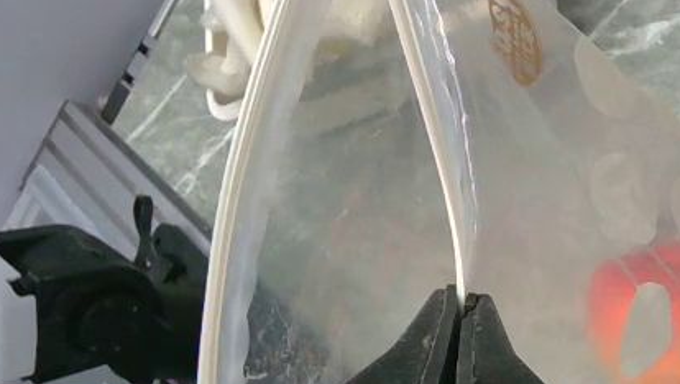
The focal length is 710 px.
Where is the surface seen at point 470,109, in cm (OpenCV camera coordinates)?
(2.8, -1.8, 15.2)

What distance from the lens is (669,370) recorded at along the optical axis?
19.6 centimetres

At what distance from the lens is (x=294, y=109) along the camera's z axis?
0.18m

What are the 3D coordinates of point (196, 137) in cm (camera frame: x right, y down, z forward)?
(-10.8, -4.2, 59.3)

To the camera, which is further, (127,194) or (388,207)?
(127,194)

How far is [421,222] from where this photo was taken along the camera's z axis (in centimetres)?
18.1

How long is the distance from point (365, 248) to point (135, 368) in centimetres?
29.8

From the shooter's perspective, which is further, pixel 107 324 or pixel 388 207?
pixel 107 324

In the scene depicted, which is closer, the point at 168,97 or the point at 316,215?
the point at 316,215

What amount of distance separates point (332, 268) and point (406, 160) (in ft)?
0.11

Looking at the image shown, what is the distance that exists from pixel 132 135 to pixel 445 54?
0.53m

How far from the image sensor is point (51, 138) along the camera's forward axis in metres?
0.72

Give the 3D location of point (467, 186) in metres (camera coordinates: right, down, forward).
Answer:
(0.026, -0.001, 0.143)

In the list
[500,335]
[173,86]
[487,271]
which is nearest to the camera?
[500,335]

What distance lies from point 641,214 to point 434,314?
10.5 cm

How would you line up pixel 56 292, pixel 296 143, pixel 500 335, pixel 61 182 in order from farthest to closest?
pixel 61 182, pixel 56 292, pixel 296 143, pixel 500 335

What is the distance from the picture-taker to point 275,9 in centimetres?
17.2

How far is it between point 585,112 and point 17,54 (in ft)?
1.92

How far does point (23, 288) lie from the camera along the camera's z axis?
397 millimetres

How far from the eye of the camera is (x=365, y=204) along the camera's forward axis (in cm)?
18.1

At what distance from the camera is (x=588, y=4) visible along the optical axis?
15.59 inches

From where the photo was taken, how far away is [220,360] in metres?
0.17

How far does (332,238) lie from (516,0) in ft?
0.25
